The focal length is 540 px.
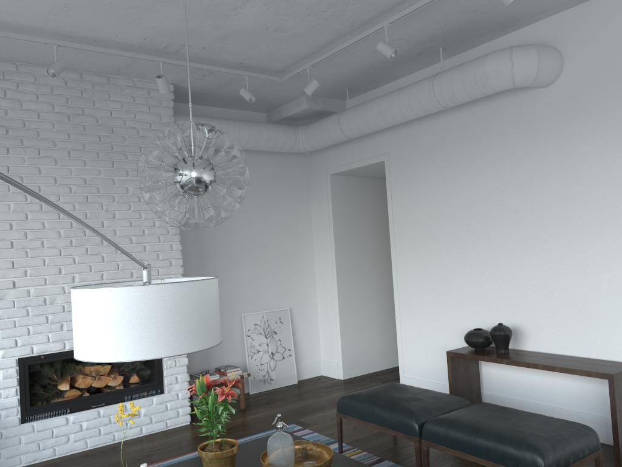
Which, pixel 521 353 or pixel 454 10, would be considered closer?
pixel 454 10

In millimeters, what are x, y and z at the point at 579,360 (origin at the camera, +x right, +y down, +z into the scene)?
(1953, 920, 3913)

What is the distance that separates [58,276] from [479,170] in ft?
12.1

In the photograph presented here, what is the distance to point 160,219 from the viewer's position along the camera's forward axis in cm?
500

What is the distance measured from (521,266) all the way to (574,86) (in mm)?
1453

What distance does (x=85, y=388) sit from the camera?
14.9 ft

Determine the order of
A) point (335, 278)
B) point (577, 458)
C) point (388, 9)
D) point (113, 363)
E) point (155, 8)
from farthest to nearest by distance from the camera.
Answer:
point (335, 278)
point (113, 363)
point (388, 9)
point (155, 8)
point (577, 458)

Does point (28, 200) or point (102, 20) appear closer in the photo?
point (102, 20)

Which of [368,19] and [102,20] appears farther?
[368,19]

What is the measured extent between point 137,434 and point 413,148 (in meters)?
3.70

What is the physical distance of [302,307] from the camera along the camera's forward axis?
6.58 meters

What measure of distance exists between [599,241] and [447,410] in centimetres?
167

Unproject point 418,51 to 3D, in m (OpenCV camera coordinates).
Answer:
(0.95, -1.60, 4.73)

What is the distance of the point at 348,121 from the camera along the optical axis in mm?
5461

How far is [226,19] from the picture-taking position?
12.6 ft

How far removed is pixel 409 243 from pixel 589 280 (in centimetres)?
182

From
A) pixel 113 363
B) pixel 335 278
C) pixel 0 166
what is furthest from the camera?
pixel 335 278

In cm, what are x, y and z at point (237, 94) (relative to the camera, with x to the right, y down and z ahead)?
(-77, -146, 565)

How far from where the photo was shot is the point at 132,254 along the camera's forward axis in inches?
190

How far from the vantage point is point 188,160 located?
2.50 metres

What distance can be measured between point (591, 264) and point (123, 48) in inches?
155

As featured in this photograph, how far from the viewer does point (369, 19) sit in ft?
13.1

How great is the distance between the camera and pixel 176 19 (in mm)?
3806
